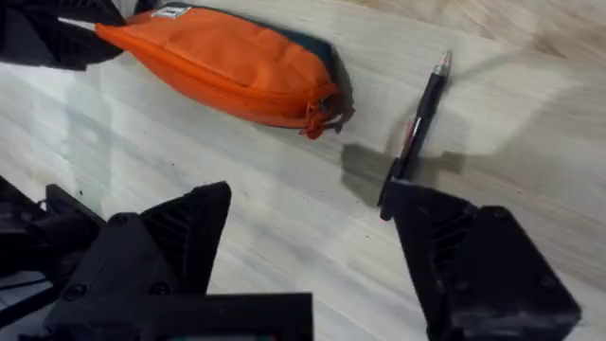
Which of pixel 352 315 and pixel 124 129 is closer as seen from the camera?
pixel 352 315

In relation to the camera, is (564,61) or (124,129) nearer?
(564,61)

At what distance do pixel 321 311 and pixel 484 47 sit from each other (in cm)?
29.0

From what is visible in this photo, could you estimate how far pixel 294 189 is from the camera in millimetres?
351

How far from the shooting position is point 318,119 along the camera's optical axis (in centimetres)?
27.0

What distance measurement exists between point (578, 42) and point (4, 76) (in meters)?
0.779

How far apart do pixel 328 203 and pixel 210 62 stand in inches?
6.54

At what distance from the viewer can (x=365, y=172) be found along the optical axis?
0.309m

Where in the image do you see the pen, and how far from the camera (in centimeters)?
[422, 112], 26.7 centimeters

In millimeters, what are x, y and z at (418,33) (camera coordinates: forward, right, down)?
(264, 85, -101)

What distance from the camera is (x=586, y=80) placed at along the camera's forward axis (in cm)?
22.2

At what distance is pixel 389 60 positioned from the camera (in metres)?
0.278

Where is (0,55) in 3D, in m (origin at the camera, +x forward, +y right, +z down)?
(0.308, -0.273, -0.098)

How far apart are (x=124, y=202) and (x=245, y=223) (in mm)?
218

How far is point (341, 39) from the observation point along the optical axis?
0.294 m

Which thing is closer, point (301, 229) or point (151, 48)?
point (151, 48)

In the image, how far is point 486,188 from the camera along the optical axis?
26.5 centimetres

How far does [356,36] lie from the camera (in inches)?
11.32
